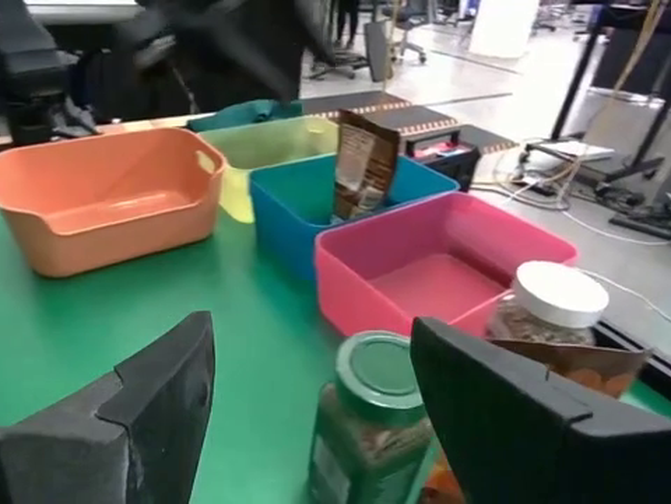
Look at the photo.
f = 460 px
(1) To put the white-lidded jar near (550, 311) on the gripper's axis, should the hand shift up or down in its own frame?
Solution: It's down.
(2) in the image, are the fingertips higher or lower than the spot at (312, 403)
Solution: In the image, the fingertips appear higher than the spot at (312, 403).
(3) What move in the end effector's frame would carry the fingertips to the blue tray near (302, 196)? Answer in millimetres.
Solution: The hand-frame displacement from the fingertips to the blue tray near (302, 196) is 17 millimetres to the right, 61 millimetres down and 390 millimetres forward.
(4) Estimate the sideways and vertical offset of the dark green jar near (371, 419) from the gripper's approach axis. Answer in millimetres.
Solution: Shift 28 millimetres to the right and 74 millimetres down.
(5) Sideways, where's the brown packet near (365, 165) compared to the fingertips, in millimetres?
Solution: Maybe 75 millimetres to the right.
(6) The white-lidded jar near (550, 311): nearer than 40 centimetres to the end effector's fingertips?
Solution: yes
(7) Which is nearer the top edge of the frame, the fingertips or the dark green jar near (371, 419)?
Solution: The fingertips are closer to the top edge than the dark green jar near (371, 419).
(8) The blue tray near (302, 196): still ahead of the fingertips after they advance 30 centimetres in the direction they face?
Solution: yes
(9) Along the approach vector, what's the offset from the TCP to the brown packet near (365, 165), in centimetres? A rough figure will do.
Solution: 35 centimetres forward.
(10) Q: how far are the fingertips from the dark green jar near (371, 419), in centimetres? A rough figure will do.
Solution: My estimate: 10 centimetres.
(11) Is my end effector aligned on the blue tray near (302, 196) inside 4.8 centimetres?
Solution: no
